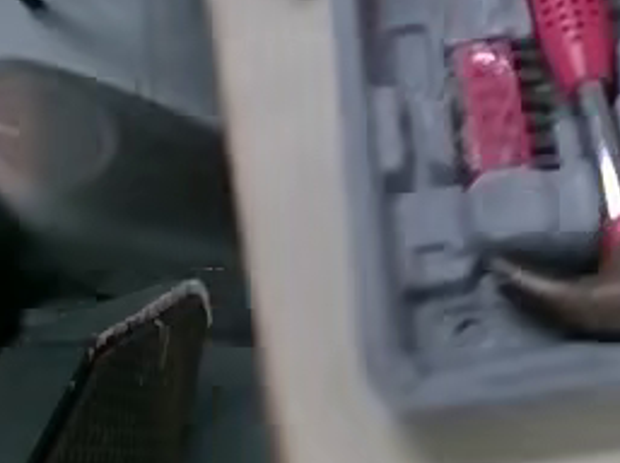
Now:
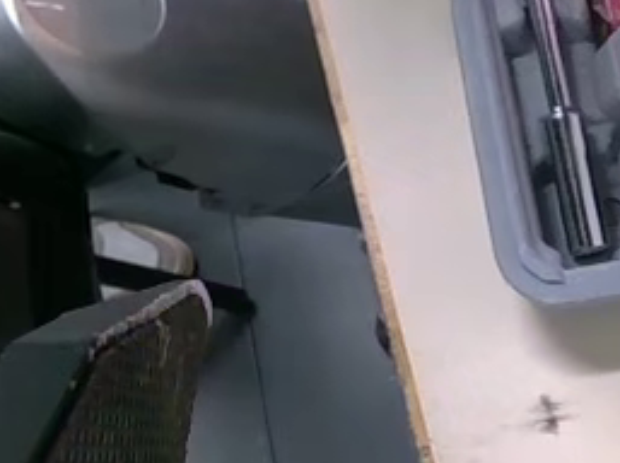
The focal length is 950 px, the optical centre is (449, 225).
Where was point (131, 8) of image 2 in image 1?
[82, 142]
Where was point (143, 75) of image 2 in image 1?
[84, 202]
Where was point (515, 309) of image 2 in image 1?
[379, 416]
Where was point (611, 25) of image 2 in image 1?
[476, 171]
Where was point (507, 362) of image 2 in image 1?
[373, 462]
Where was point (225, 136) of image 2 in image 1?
[157, 257]
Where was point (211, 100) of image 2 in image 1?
[146, 224]
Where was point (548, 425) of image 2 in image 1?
out of view
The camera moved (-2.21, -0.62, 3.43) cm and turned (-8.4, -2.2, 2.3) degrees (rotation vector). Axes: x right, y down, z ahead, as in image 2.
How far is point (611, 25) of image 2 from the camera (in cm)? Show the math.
Same point in image 1: (476, 171)
Lens distortion: small
Without the rotation = (476, 171) rotated by (8.4, 2.2, -2.3) degrees = (508, 27)
Shift in x = 508 - 611 = -103 px
Pixels from centre = 508 - 449 = 59 px
Depth = (focal length × move right - pixels from centre × move ahead) / shift = (950 × (-2.21) - 59 × 3.43) / (-103) = (-2099.5 - 202.37) / (-103) = -2301.87 / (-103) = 22.3 cm
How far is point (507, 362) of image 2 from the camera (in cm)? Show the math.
Same point in image 1: (373, 462)
Lens distortion: small
Without the rotation = (373, 462) rotated by (8.4, 2.2, -2.3) degrees = (418, 320)
Shift in x = 418 - 507 = -89 px
Pixels from centre = 418 - 449 = -31 px
Depth = (focal length × move right - pixels from centre × move ahead) / shift = (950 × (-2.21) - (-31) × 3.43) / (-89) = (-2099.5 - (-106.33)) / (-89) = -1993.17 / (-89) = 22.4 cm
